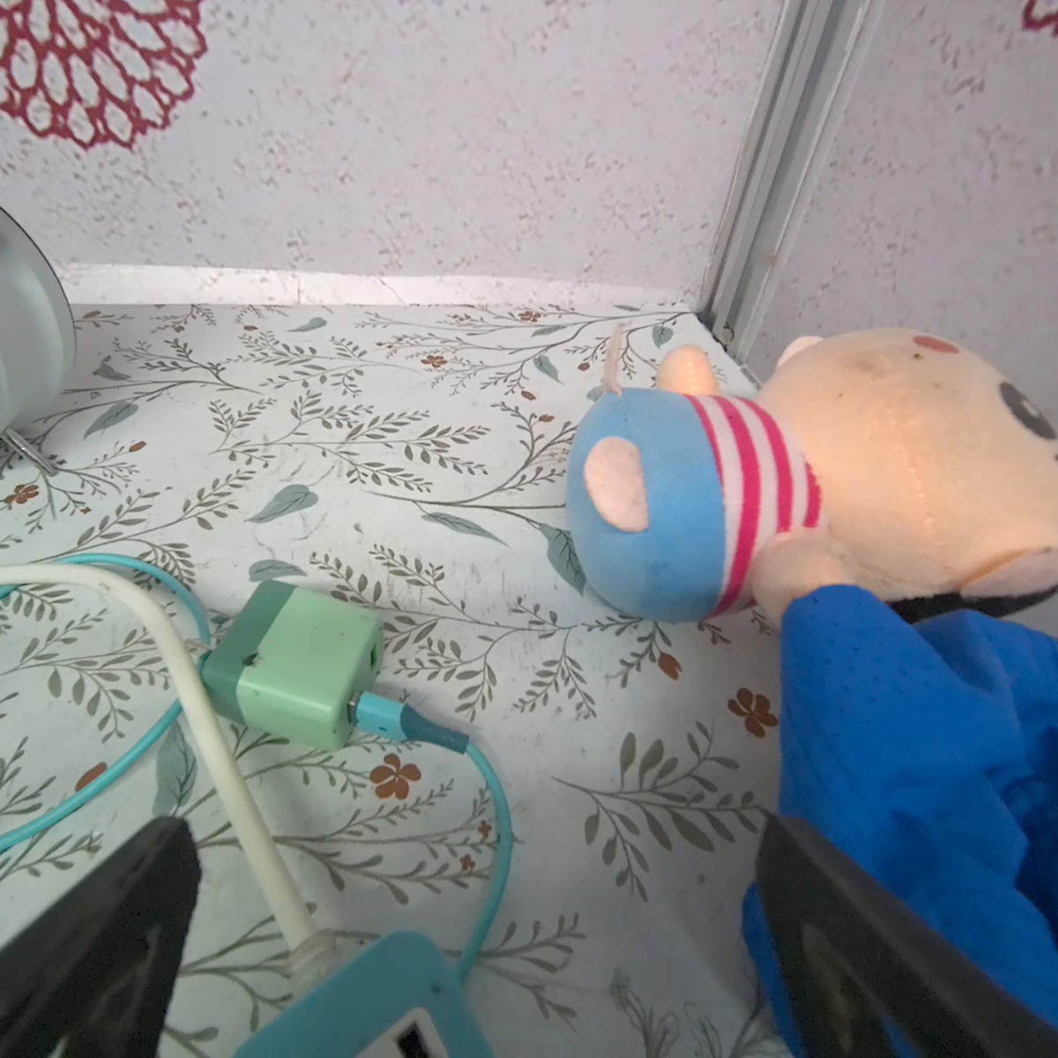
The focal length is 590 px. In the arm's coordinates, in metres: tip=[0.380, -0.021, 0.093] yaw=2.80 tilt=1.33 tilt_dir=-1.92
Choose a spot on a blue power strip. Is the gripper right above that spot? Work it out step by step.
Blue power strip: at (390, 1008)
Spot straight below the gripper: (472, 1002)
Offset right in the picture ≈ -0.017 m
Offset up in the picture ≈ -0.008 m
Picture right, in the arm's axes = (cos(yaw), sin(yaw)) = (cos(2.80), sin(2.80)) = (-0.942, 0.335)
Picture up, in the arm's axes = (-sin(yaw), cos(yaw)) = (-0.335, -0.942)
Move = offset right × picture right + offset up × picture up = -0.017 × (-0.942, 0.335) + (-0.008) × (-0.335, -0.942) = (0.019, 0.002) m
Goal = tip + move = (0.380, -0.021) + (0.019, 0.002) = (0.399, -0.019) m
Length of the move = √(0.019² + 0.002²) = 0.019 m
Lined up (within 0.02 m)? 0.019 < 0.02, so yes
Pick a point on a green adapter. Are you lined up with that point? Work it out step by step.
Green adapter: at (295, 659)
Spot straight below the gripper: (472, 1002)
Offset right in the picture ≈ -0.057 m
Offset up in the picture ≈ 0.075 m
Picture right, in the arm's axes = (cos(yaw), sin(yaw)) = (cos(2.80), sin(2.80)) = (-0.942, 0.335)
Picture up, in the arm's axes = (-sin(yaw), cos(yaw)) = (-0.335, -0.942)
Move = offset right × picture right + offset up × picture up = -0.057 × (-0.942, 0.335) + 0.075 × (-0.335, -0.942) = (0.029, -0.090) m
Goal = tip + move = (0.380, -0.021) + (0.029, -0.090) = (0.409, -0.111) m
Length of the move = √(0.029² + (-0.090)²) = 0.095 m
Lined up (within 0.02 m)? 0.095 ≥ 0.02, so no
